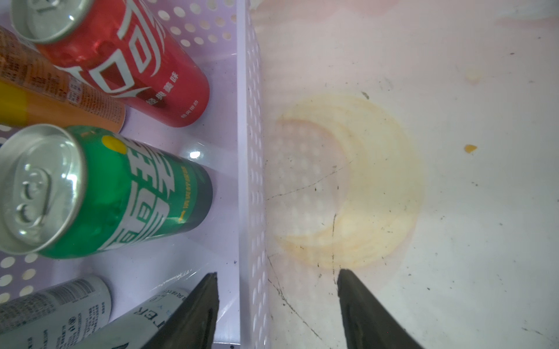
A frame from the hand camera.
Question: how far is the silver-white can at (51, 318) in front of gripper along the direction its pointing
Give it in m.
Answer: Around 0.026 metres forward.

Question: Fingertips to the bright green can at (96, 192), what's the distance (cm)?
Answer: Distance is 9.6 centimetres.

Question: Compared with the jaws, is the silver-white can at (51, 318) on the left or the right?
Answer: Confirmed: left.

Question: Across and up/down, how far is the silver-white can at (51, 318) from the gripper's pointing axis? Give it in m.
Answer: It's 0.179 metres left and 0.079 metres down in the gripper's frame.

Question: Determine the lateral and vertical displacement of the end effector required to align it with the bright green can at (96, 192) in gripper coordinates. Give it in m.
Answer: Shift 0.087 metres left and 0.037 metres up.

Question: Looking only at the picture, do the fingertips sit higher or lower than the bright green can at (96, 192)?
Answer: In the picture, the fingertips appear lower than the bright green can at (96, 192).

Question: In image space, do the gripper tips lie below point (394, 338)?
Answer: No.

